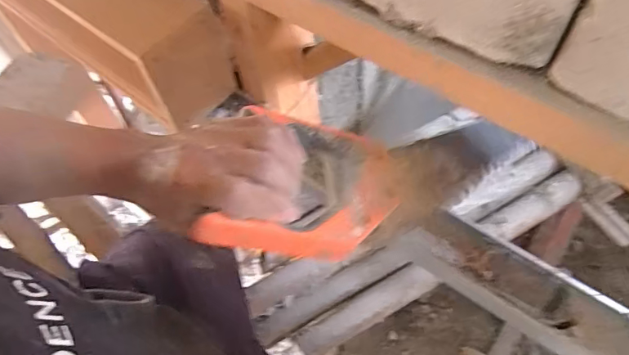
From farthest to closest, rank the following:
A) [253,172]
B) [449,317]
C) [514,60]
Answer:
1. [449,317]
2. [514,60]
3. [253,172]

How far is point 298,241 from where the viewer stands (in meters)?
0.288

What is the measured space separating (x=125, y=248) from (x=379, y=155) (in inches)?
17.42

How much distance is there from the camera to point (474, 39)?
0.382 m

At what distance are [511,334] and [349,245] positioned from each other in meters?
2.194

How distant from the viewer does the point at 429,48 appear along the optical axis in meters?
0.411

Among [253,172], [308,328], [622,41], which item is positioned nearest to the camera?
[253,172]

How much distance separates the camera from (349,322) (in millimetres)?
758

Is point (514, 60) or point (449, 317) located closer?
point (514, 60)

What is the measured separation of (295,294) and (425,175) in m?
0.450

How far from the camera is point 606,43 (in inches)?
12.70

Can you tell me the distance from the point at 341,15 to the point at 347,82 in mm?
575

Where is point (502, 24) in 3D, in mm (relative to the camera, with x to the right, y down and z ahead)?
(141, -114, 355)

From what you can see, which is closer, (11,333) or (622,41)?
(11,333)

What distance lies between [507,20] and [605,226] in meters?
0.685

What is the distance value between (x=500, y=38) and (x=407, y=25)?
85mm

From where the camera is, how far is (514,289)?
47.4 cm

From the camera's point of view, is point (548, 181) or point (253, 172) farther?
point (548, 181)

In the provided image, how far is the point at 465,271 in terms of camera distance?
51.4 cm

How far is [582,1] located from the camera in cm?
31.4

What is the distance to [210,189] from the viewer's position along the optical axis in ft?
0.880

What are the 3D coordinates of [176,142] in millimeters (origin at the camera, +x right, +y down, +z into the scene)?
(-88, -22, 302)

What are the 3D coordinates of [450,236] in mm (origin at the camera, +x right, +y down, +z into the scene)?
(167, 73, 580)
